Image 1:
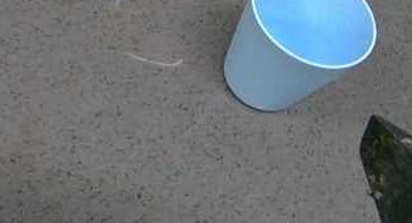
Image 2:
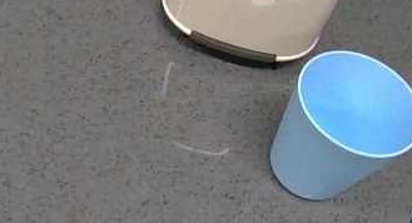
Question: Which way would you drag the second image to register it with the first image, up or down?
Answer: up

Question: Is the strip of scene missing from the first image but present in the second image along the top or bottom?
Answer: top

